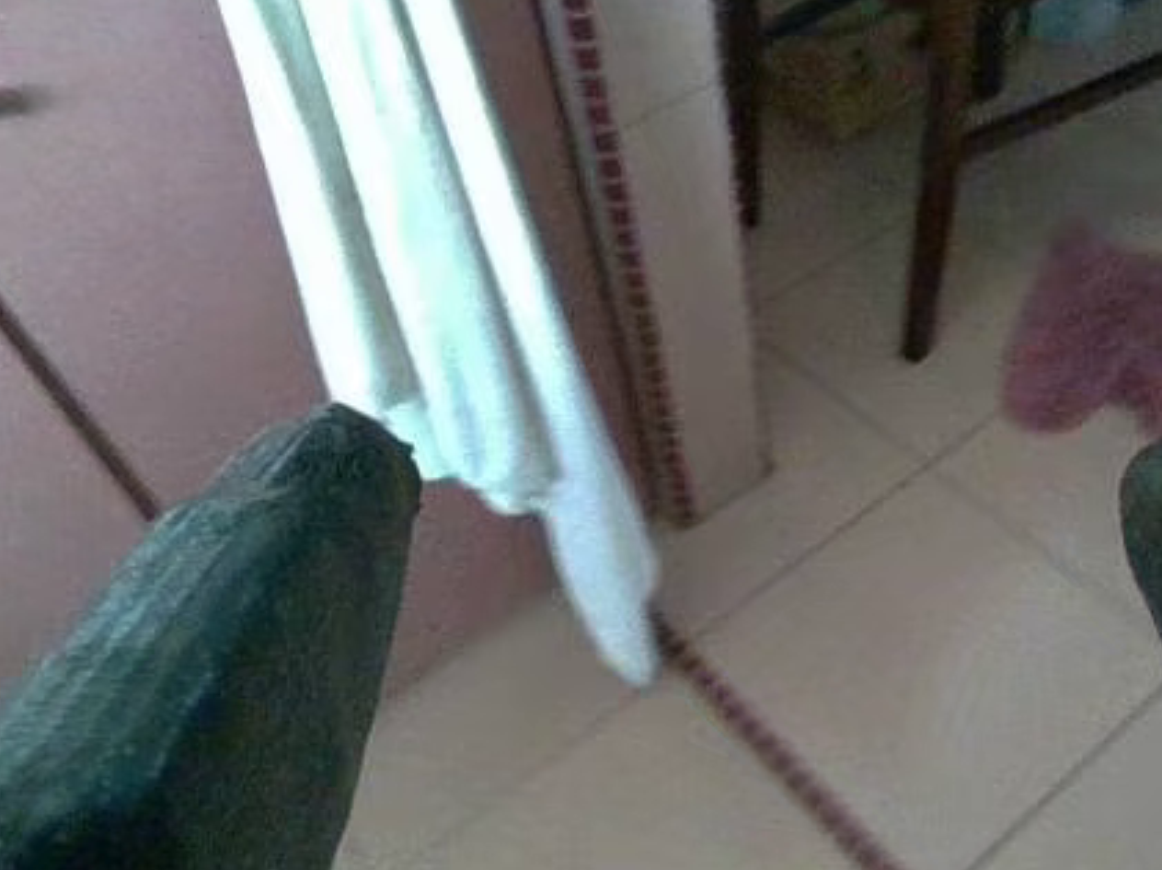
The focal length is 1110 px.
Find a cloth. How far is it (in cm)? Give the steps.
Position in the image: (412, 247)
Edge pixels: (293, 264), (516, 185)
Apparent size = sqrt((516 - 293)^2 + (264 - 185)^2) = 237 px
True size: about 12.2 cm
Depth = focal length * true size / apparent size = 1110 * 12.2 / 237 = 57.1 cm
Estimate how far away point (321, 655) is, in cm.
7.4
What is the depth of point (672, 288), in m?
0.827
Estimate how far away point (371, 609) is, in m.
0.085
